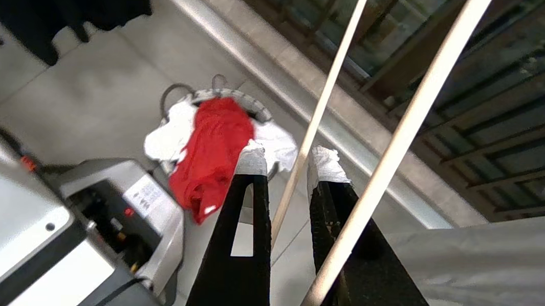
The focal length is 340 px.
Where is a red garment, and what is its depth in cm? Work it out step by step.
Position in the image: (201, 177)
Opposite edges: (186, 208), (235, 101)
Apparent size = √((235 − 186)² + (208 − 101)²) = 118 px
True size ≈ 38.0 cm
Distance = focal length × true size ÷ apparent size = 340 × 38.0 ÷ 118 = 109.5 cm
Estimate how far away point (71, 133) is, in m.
1.359
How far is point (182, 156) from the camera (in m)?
1.060
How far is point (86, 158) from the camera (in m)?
1.348
